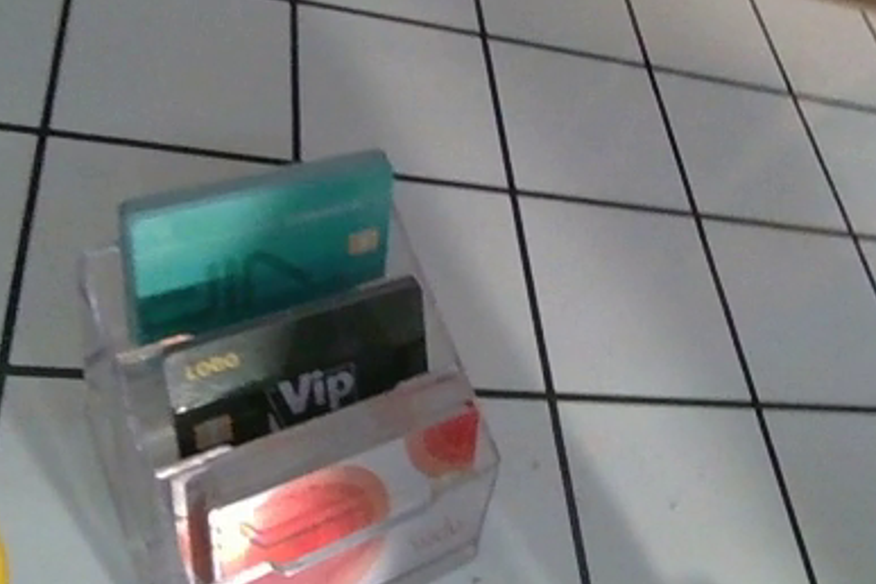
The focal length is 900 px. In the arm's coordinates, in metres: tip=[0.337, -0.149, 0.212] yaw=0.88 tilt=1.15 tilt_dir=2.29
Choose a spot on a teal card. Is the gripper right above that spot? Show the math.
Teal card: pixel (256, 259)
Going straight down, the gripper lands: below the picture
Error right in the picture ~ -0.008 m
Error up in the picture ~ 0.130 m
Picture right, in the arm's axes = (cos(yaw), sin(yaw)) = (cos(0.88), sin(0.88)) = (0.637, 0.771)
Picture up, in the arm's axes = (-sin(yaw), cos(yaw)) = (-0.771, 0.637)
Move = error right * picture right + error up * picture up = -0.008 * (0.637, 0.771) + 0.130 * (-0.771, 0.637) = (-0.105, 0.077) m
New position = tip + move = (0.337, -0.149) + (-0.105, 0.077) = (0.232, -0.072) m
Distance to move = sqrt((-0.105)**2 + 0.077**2) = 0.130 m
Lined up (within 0.02 m)? 0.130 >= 0.02, so no
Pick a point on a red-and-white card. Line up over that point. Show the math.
Red-and-white card: pixel (311, 512)
Going straight down, the gripper lands: below the picture
Error right in the picture ~ 0.021 m
Error up in the picture ~ 0.060 m
Picture right, in the arm's axes = (cos(yaw), sin(yaw)) = (cos(0.88), sin(0.88)) = (0.637, 0.771)
Picture up, in the arm's axes = (-sin(yaw), cos(yaw)) = (-0.771, 0.637)
Move = error right * picture right + error up * picture up = 0.021 * (0.637, 0.771) + 0.060 * (-0.771, 0.637) = (-0.033, 0.054) m
New position = tip + move = (0.337, -0.149) + (-0.033, 0.054) = (0.304, -0.095) m
Distance to move = sqrt((-0.033)**2 + 0.054**2) = 0.063 m
Already lined up (within 0.02 m)? 0.063 >= 0.02, so no
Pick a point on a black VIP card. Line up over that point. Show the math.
Black VIP card: pixel (304, 381)
Going straight down, the gripper lands: below the picture
Error right in the picture ~ 0.014 m
Error up in the picture ~ 0.099 m
Picture right, in the arm's axes = (cos(yaw), sin(yaw)) = (cos(0.88), sin(0.88)) = (0.637, 0.771)
Picture up, in the arm's axes = (-sin(yaw), cos(yaw)) = (-0.771, 0.637)
Move = error right * picture right + error up * picture up = 0.014 * (0.637, 0.771) + 0.099 * (-0.771, 0.637) = (-0.067, 0.074) m
New position = tip + move = (0.337, -0.149) + (-0.067, 0.074) = (0.270, -0.075) m
Distance to move = sqrt((-0.067)**2 + 0.074**2) = 0.100 m
Already lined up (within 0.02 m)? 0.100 >= 0.02, so no
